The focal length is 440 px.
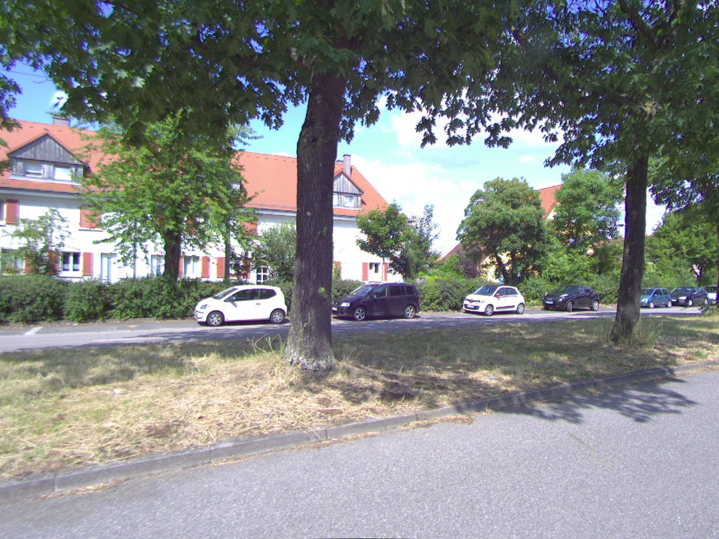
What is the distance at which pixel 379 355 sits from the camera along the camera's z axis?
7.44 meters

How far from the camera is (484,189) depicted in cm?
3508

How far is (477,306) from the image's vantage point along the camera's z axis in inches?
922

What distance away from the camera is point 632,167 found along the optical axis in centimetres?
837

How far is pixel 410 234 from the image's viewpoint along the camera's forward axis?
25.8 meters

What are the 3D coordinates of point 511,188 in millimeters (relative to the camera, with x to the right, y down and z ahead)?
(10432, -5325, 30271)

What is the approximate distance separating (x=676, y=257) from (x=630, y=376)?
3939 centimetres

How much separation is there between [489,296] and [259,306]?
1264 cm

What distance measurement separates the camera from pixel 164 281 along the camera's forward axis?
1799cm

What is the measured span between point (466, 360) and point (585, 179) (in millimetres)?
28064

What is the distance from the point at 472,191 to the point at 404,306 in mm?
17297

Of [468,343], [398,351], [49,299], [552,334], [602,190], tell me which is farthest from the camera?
[602,190]

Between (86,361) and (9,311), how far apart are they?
11932 mm

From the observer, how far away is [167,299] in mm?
17861

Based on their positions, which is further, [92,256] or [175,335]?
[92,256]

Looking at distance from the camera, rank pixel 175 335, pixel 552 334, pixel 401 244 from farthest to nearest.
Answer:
pixel 401 244, pixel 175 335, pixel 552 334

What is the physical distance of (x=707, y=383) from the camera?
6494 millimetres

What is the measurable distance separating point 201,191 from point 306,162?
1680 cm

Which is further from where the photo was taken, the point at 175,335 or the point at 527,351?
the point at 175,335

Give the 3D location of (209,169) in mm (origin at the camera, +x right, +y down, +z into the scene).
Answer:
(-6225, -4007, 18462)

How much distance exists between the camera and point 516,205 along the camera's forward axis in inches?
1199

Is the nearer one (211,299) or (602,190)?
(211,299)

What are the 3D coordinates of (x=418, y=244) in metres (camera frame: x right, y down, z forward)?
(3.41, -1.37, 25.44)
